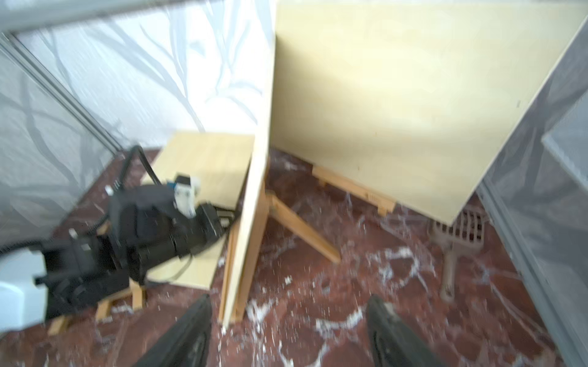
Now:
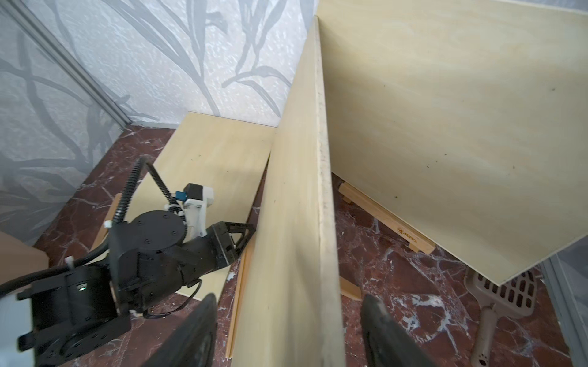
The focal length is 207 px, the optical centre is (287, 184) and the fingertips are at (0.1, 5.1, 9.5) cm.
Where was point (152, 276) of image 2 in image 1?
[148, 237]
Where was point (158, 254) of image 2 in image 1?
[153, 211]
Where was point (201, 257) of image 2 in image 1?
[191, 230]
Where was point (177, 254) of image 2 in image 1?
[169, 212]
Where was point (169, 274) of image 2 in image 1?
[162, 236]
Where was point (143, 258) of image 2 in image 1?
[140, 214]
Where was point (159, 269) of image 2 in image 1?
[154, 229]
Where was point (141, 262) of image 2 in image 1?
[139, 219]
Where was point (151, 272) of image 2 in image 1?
[147, 232]
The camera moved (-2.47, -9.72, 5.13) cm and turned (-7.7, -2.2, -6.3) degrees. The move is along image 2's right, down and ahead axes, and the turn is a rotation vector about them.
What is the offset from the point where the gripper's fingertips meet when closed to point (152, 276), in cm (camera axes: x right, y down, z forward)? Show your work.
Match in image 1: (148, 237)
Lens distortion: small
With the camera's turn undone = (148, 237) rotated by (7.7, 2.2, 6.3) degrees = (159, 193)
Shift in y = 193 - 276 = -83 px
Pixels from centre = 193 - 184 = 9 px
Depth = (focal length * move down - pixels from centre * move ahead) / shift = (207 * (-9.72) - 9 * 5.13) / (-83) = (-2012.04 - 46.17) / (-83) = -2058.21 / (-83) = 24.8 cm
Right of the camera ~ -16.2 cm
Down from the camera ~ 10.3 cm
From the fingertips = (right, down, depth) - fingertips = (-16.2, 10.3, 24.8) - (0.1, 5.1, 9.5) = (-16.3, 5.2, 15.3) cm
Would closing now pinch that exact spot? no
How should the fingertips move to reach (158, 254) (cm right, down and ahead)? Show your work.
Match in image 1: (153, 211)
Lens distortion: small
With the camera's turn undone = (153, 211) rotated by (7.7, 2.2, 6.3) degrees = (164, 169)
Shift in y = 169 - 254 = -85 px
Pixels from centre = 169 - 184 = -15 px
Depth = (focal length * move down - pixels from centre * move ahead) / shift = (207 * (-9.72) - (-15) * 5.13) / (-85) = (-2012.04 - (-76.95)) / (-85) = -1935.09 / (-85) = 22.8 cm
Right of the camera ~ -14.2 cm
Down from the camera ~ 7.2 cm
From the fingertips = (right, down, depth) - fingertips = (-14.2, 7.2, 22.8) - (0.1, 5.1, 9.5) = (-14.3, 2.1, 13.3) cm
Would closing now pinch that exact spot? no
